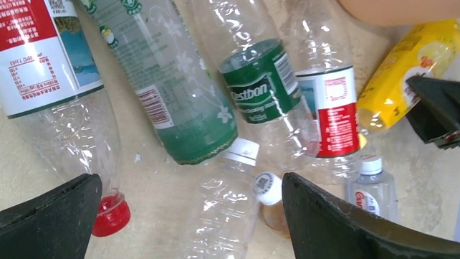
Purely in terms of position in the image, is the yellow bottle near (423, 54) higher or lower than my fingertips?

Higher.

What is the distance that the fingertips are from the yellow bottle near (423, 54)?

391 millimetres.

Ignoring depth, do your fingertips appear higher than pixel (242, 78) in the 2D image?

No.

